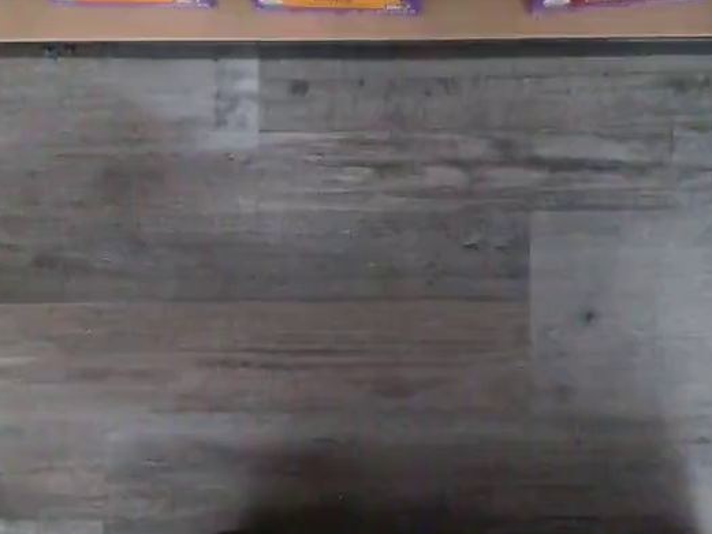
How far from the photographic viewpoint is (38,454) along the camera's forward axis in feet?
2.503

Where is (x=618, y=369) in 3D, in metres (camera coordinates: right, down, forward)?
(0.234, 0.091, 0.733)

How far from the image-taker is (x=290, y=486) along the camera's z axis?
0.748 m

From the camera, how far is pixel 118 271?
0.765 metres

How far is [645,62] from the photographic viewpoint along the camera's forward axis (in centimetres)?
74.2

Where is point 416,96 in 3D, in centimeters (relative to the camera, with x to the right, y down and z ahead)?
(5.5, -15.6, 75.4)

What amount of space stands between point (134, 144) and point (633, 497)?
0.553 meters

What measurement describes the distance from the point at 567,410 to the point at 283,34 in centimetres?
41.0

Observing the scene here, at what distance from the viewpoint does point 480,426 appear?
2.425ft

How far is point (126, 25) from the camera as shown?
699 mm

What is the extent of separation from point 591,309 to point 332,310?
0.761ft

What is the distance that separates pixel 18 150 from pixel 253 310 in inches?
10.47

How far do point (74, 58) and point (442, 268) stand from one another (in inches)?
15.49

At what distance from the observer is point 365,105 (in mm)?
757

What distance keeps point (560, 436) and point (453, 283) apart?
0.166 metres

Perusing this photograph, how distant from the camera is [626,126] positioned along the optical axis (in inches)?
29.17

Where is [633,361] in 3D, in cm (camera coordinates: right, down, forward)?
(24.7, 8.4, 73.3)

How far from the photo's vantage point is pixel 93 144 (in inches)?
30.36
